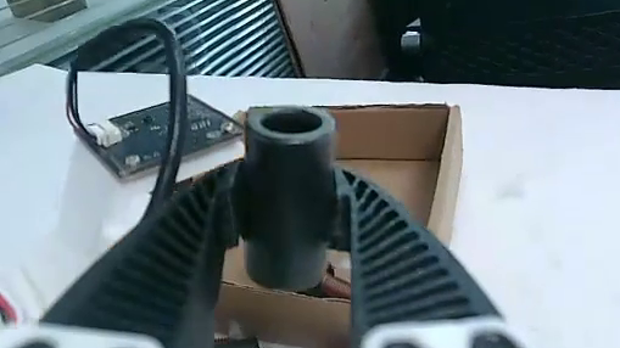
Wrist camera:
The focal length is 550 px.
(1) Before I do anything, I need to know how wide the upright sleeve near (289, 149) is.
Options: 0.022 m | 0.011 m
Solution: 0.022 m
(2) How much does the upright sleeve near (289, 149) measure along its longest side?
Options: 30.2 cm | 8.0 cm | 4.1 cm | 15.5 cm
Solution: 4.1 cm
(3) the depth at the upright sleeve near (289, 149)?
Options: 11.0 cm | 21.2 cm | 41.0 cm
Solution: 11.0 cm
